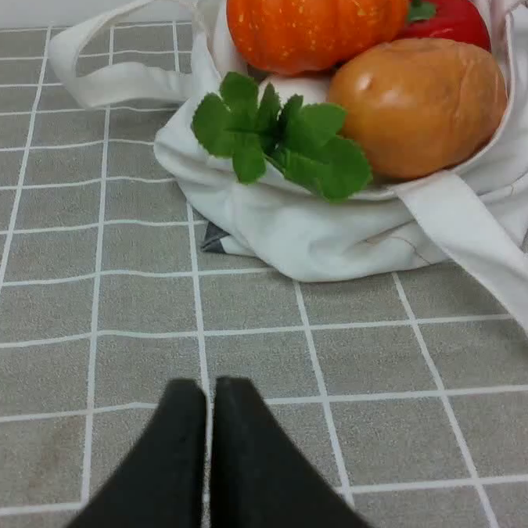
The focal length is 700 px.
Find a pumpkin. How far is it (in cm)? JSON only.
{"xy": [311, 12], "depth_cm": 30.4}
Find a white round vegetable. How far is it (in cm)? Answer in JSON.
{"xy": [311, 87], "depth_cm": 32.7}
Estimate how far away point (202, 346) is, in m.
0.31
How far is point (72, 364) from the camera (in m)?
0.30
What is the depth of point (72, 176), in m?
0.40
